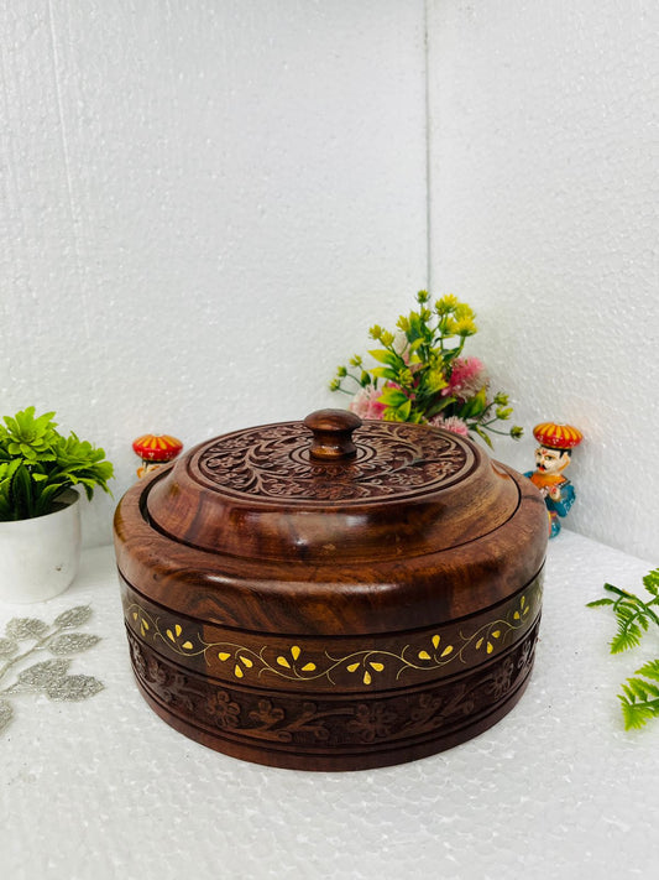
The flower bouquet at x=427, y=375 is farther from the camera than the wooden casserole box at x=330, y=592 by 12 inches.
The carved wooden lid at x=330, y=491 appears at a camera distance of 20 inches.
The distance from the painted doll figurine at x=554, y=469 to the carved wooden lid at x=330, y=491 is 10 inches.
